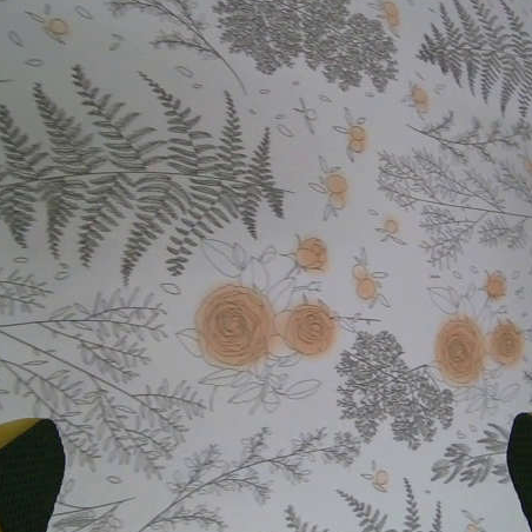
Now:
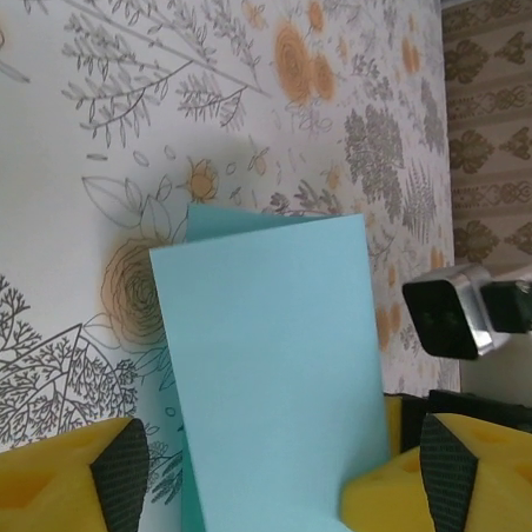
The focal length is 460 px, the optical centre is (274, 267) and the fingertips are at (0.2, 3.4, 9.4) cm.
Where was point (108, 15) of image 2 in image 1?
[441, 200]
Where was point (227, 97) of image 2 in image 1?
[513, 227]
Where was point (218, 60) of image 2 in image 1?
[505, 206]
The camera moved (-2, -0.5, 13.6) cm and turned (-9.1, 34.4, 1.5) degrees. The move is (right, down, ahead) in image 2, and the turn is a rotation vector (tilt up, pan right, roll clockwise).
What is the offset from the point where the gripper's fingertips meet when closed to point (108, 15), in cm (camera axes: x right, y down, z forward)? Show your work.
In image 1: (441, 200)
Lens distortion: small
With the camera's turn undone = (441, 200) rotated by (9.1, -34.4, -1.5) degrees = (153, 123)
Disparity in y = 123 - 15 = 108 px
Pixels from centre = 123 - 267 = -144 px
Depth = (focal length * move down - pixels from centre * move ahead) / disparity = (460 * (-0.5) - (-144) * 13.6) / 108 = (-230 - (-1958.4)) / 108 = 1728.4 / 108 = 16.0 cm
Right of the camera = (x - centre x) * depth / focal length = (108 - 274) * 16.0 / 460 = -5.8 cm
Down from the camera = (y - centre y) * depth / focal length = (15 - 267) * 16.0 / 460 = -8.8 cm
From the fingertips = (right, down, depth) - fingertips = (-5.8, -8.8, 16.0) - (0.2, 3.4, 9.4) = (-6.0, -12.2, 6.6) cm
Between the fingers? no
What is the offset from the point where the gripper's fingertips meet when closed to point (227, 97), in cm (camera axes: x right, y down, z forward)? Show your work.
In image 1: (513, 227)
Lens distortion: small
With the camera's turn undone = (513, 227) rotated by (9.1, -34.4, -1.5) degrees = (218, 156)
Disparity in y = 156 - 97 = 59 px
Pixels from centre = 156 - 267 = -111 px
Depth = (focal length * move down - pixels from centre * move ahead) / disparity = (460 * (-0.5) - (-111) * 13.6) / 59 = (-230 - (-1509.6)) / 59 = 1279.6 / 59 = 21.7 cm
Right of the camera = (x - centre x) * depth / focal length = (227 - 274) * 21.7 / 460 = -2.2 cm
Down from the camera = (y - centre y) * depth / focal length = (97 - 267) * 21.7 / 460 = -8.0 cm
From the fingertips = (right, down, depth) - fingertips = (-2.2, -8.0, 21.7) - (0.2, 3.4, 9.4) = (-2.4, -11.4, 12.3) cm
Between the fingers? no
